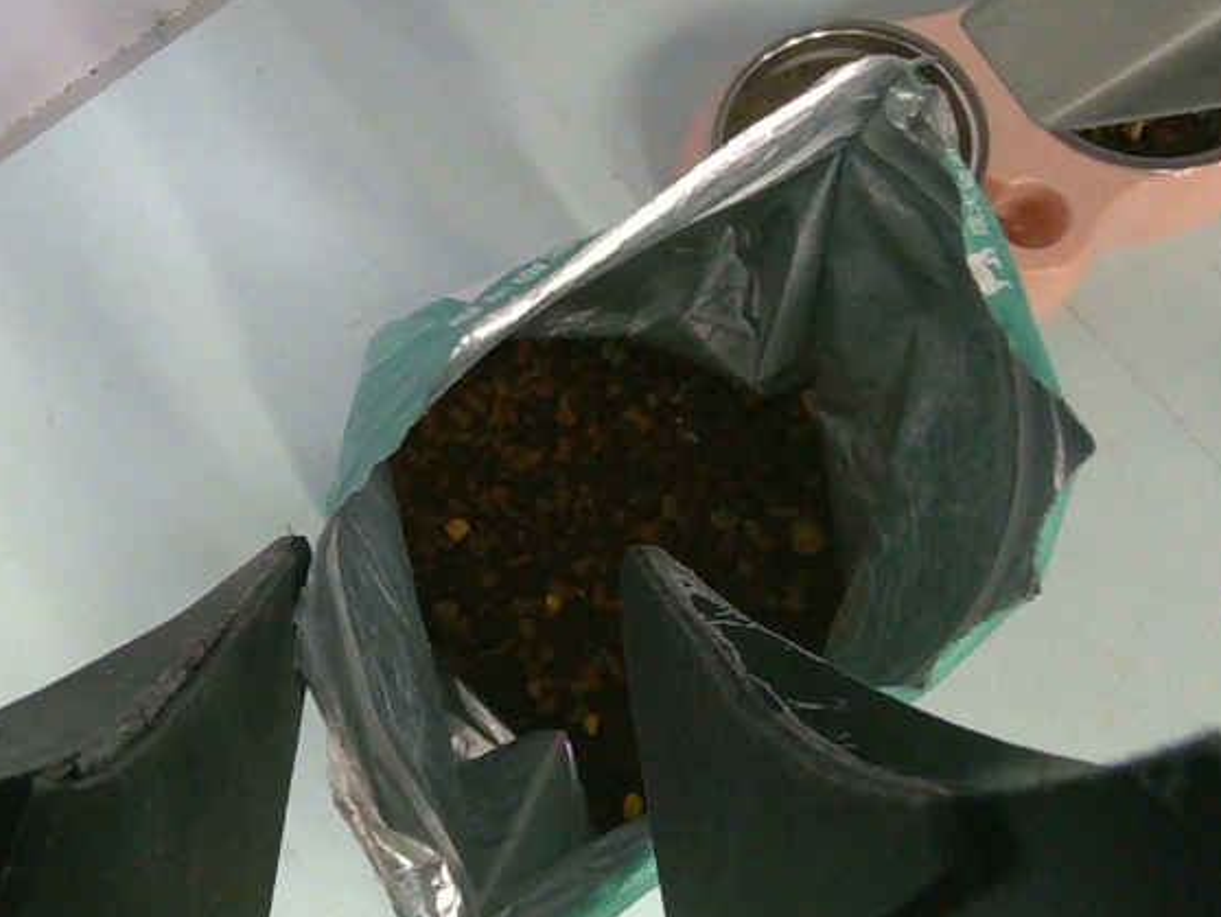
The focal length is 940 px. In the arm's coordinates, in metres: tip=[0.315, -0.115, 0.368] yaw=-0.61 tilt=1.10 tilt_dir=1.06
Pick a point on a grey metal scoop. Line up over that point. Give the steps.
Grey metal scoop: at (1171, 18)
Spot straight below the gripper: (561, 605)
Error right in the picture ≈ 0.170 m
Error up in the picture ≈ 0.144 m
Picture right, in the arm's axes = (cos(yaw), sin(yaw)) = (cos(-0.61), sin(-0.61)) = (0.820, -0.573)
Picture up, in the arm's axes = (-sin(yaw), cos(yaw)) = (0.573, 0.820)
Move = error right × picture right + error up × picture up = 0.170 × (0.820, -0.573) + 0.144 × (0.573, 0.820) = (0.222, 0.021) m
New position = tip + move = (0.315, -0.115) + (0.222, 0.021) = (0.537, -0.094) m
Distance to move = √(0.222² + 0.021²) = 0.223 m
Lined up before the move (within 0.02 m)? 0.223 ≥ 0.02, so no
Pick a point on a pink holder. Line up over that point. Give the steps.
Pink holder: at (1082, 200)
Spot straight below the gripper: (561, 605)
Error right in the picture ≈ 0.242 m
Error up in the picture ≈ 0.192 m
Picture right, in the arm's axes = (cos(yaw), sin(yaw)) = (cos(-0.61), sin(-0.61)) = (0.820, -0.573)
Picture up, in the arm's axes = (-sin(yaw), cos(yaw)) = (0.573, 0.820)
Move = error right × picture right + error up × picture up = 0.242 × (0.820, -0.573) + 0.192 × (0.573, 0.820) = (0.308, 0.019) m
New position = tip + move = (0.315, -0.115) + (0.308, 0.019) = (0.623, -0.096) m
Distance to move = √(0.308² + 0.019²) = 0.309 m
Lined up before the move (within 0.02 m)? 0.309 ≥ 0.02, so no
